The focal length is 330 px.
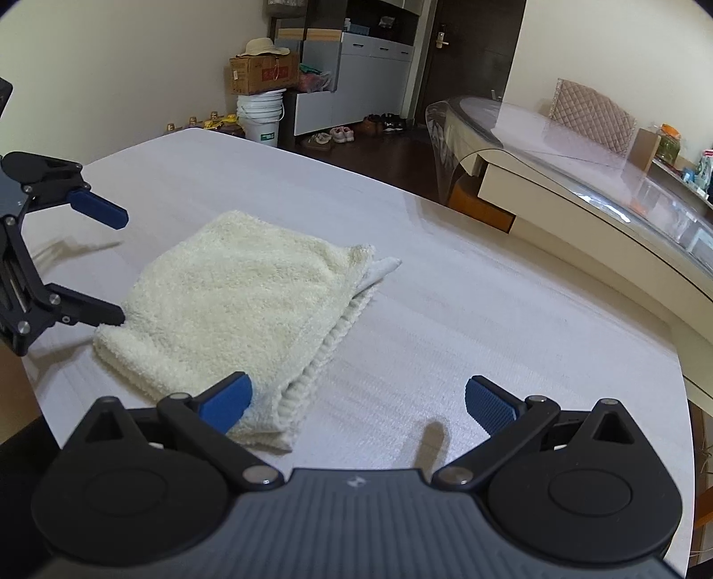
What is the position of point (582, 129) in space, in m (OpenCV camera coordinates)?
(1.051, -0.807, 1.122)

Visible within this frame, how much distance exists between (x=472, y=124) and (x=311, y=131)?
218.9cm

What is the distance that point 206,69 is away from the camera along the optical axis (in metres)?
1.476

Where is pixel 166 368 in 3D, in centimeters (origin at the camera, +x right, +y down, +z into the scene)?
(-9.7, 3.4, 14.5)

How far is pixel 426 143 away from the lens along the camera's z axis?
2757 mm

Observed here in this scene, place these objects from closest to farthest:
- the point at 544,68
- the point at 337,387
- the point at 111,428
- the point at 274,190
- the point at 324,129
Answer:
the point at 111,428
the point at 337,387
the point at 274,190
the point at 544,68
the point at 324,129

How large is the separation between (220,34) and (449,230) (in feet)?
6.900

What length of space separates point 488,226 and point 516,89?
5.144ft

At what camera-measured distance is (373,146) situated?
8.014 feet

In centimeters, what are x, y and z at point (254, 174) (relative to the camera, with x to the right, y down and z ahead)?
(-12.2, -15.1, 35.6)

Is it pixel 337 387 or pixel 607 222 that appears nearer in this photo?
pixel 337 387

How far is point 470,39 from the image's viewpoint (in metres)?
2.340

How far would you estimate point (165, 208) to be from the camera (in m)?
0.284

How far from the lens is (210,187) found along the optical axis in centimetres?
32.4

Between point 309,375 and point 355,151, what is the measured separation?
2.435 metres

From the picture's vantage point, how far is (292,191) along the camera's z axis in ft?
1.091

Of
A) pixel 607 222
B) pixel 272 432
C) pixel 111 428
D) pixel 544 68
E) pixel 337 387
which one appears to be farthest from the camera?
pixel 544 68

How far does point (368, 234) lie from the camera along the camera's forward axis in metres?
0.288

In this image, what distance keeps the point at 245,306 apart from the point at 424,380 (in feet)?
0.361

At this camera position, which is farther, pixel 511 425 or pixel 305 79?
pixel 305 79

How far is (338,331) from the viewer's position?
0.637 ft

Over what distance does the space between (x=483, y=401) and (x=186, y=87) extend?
2.130 m

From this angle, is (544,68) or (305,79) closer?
(544,68)
